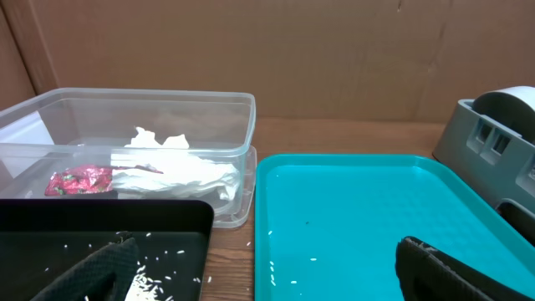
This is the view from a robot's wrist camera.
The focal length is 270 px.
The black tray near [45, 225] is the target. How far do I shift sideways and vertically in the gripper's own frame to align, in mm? 248 millimetres to the left and 133 millimetres down
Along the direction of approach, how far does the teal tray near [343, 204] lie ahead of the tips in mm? About 224 millimetres
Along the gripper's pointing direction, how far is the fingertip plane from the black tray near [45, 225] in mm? About 161 millimetres
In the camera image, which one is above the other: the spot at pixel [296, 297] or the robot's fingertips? The robot's fingertips
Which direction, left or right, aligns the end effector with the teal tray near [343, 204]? Right
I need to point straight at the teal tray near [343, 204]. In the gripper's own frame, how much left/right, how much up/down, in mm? 100 millimetres to the right and 151 millimetres down
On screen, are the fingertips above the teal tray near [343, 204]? No
